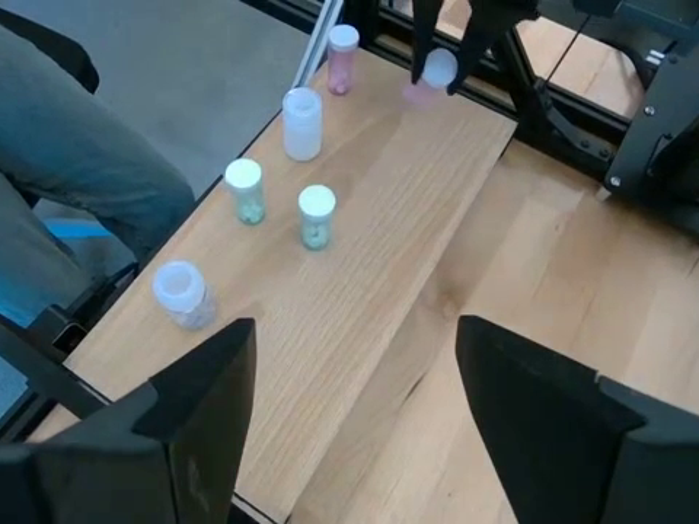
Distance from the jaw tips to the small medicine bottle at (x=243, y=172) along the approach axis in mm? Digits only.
250
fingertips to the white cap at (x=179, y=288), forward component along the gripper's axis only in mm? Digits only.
185
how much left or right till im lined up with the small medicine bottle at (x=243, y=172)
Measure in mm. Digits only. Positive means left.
71
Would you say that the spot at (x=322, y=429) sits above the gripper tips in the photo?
no
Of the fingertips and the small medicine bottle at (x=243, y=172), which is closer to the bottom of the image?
the fingertips
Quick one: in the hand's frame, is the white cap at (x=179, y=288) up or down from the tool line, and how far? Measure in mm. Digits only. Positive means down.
70
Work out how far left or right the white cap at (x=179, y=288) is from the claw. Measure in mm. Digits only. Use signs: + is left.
106
